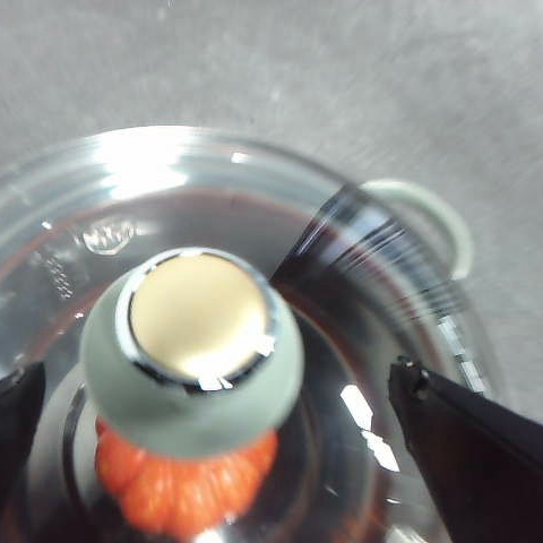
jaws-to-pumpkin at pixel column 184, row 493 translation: Left: 1.4 centimetres; down: 8.4 centimetres; forward: 4.7 centimetres.
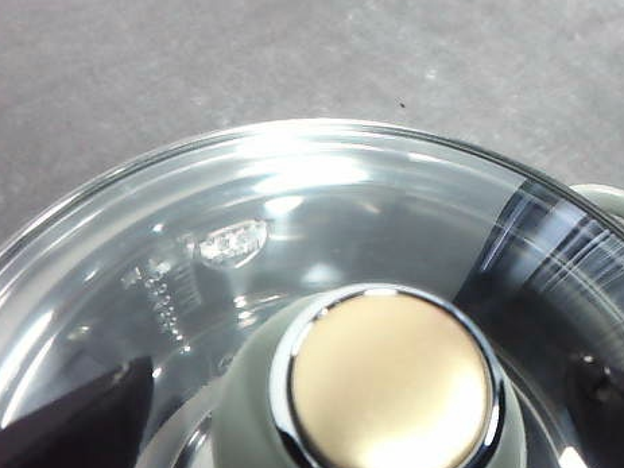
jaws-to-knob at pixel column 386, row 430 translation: Right: 0.5 centimetres; down: 0.3 centimetres; back: 1.5 centimetres.
